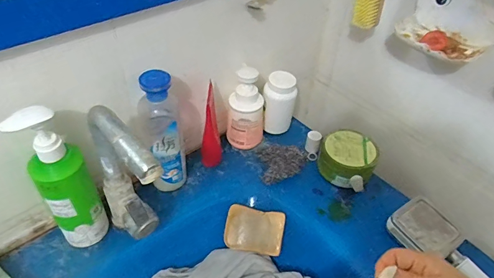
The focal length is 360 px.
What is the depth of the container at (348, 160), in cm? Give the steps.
Opposite edges: (319, 147), (376, 166)
Real size ≈ 11.3 cm
Size in pixels = sqrt((376 - 319)^2 + (166 - 147)^2) = 60 px
Depth = focal length * real size / size in pixels = 360 * 11.3 / 60 = 67.8 cm
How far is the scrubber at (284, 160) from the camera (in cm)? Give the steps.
Opposite edges: (255, 153), (306, 153)
Real size ≈ 9.9 cm
Size in pixels = 306 - 255 = 51 px
Depth = focal length * real size / size in pixels = 360 * 9.9 / 51 = 69.9 cm
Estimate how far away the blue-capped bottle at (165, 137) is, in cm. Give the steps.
Opposite edges: (151, 69), (171, 191)
Real size ≈ 19.6 cm
Size in pixels = sqrt((171 - 151)^2 + (191 - 69)^2) = 124 px
Depth = focal length * real size / size in pixels = 360 * 19.6 / 124 = 56.9 cm
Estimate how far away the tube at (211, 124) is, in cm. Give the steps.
Opposite edges: (211, 80), (211, 167)
Real size ≈ 15.6 cm
Size in pixels = 167 - 80 = 87 px
Depth = focal length * real size / size in pixels = 360 * 15.6 / 87 = 64.6 cm
